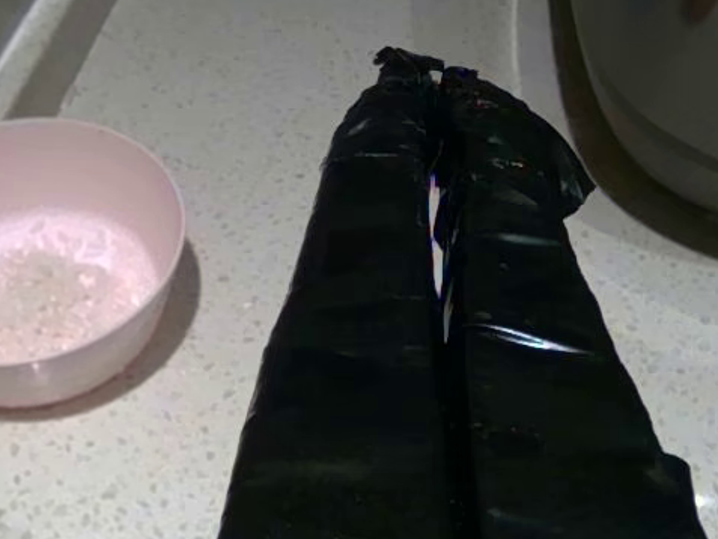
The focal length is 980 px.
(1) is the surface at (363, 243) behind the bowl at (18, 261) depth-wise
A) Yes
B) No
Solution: B)
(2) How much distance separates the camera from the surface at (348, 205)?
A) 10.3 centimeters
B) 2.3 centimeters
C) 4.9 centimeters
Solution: A)
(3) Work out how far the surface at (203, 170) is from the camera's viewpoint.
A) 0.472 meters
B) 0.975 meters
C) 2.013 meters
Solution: A)
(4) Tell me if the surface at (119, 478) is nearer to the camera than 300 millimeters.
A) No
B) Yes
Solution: A)
